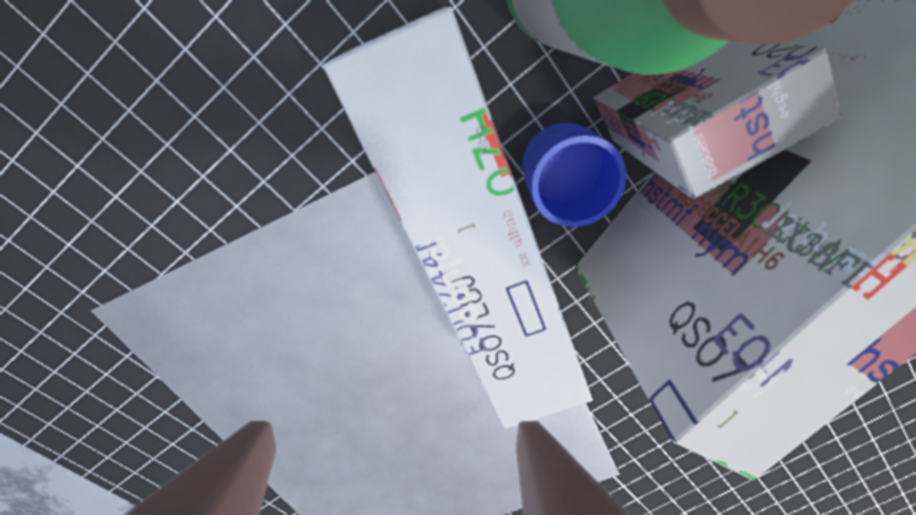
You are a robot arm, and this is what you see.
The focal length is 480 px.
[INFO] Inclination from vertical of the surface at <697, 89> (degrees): 0 degrees
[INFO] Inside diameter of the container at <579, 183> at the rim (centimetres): 3 cm
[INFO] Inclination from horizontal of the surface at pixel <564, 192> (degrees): 1 degree
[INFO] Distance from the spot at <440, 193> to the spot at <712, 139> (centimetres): 8 cm
